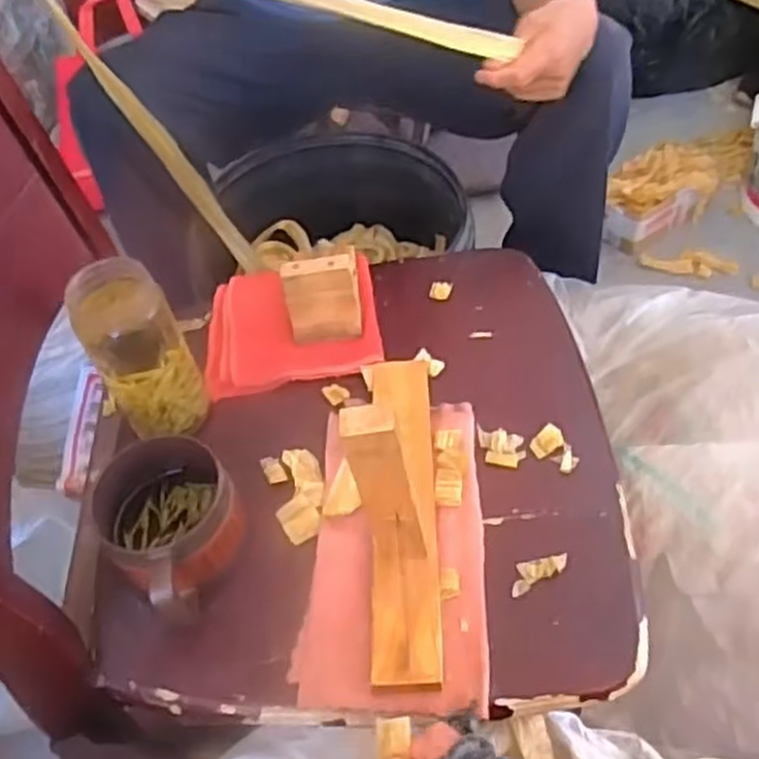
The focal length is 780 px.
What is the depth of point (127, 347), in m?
0.582
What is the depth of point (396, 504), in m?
0.501
